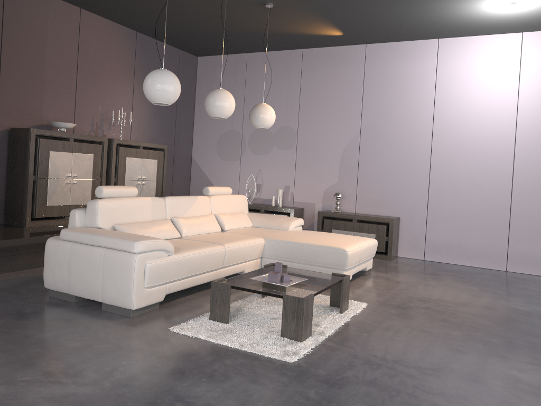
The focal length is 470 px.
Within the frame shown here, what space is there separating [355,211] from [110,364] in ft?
15.9

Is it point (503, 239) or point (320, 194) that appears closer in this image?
point (503, 239)

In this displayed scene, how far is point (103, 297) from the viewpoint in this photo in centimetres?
328

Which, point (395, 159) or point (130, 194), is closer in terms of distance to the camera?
point (130, 194)

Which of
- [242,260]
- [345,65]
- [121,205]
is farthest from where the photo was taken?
[345,65]

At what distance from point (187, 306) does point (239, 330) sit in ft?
2.10

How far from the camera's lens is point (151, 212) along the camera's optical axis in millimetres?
4220

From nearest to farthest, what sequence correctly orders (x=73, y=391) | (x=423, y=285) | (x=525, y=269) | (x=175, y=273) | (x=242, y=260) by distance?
(x=73, y=391) < (x=175, y=273) < (x=242, y=260) < (x=423, y=285) < (x=525, y=269)

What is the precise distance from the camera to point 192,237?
443cm

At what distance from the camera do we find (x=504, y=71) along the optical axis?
5.93 metres

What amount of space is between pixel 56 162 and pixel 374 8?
4023 mm

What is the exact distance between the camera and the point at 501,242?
5920mm

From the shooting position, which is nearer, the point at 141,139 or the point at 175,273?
the point at 175,273

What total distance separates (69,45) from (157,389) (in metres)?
4.94

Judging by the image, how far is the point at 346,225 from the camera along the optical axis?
6.42m

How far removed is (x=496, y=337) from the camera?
328cm

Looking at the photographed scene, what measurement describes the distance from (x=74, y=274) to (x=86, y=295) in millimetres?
185

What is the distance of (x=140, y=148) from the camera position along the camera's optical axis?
257 inches

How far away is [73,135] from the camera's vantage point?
551 cm

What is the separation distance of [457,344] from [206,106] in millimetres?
2970

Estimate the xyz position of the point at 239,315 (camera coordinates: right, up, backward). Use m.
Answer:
(-0.23, -0.98, -3.38)

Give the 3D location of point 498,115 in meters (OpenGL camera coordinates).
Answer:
(2.91, 0.82, -5.96)

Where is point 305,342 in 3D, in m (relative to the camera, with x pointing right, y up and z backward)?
(0.22, -1.01, -2.89)
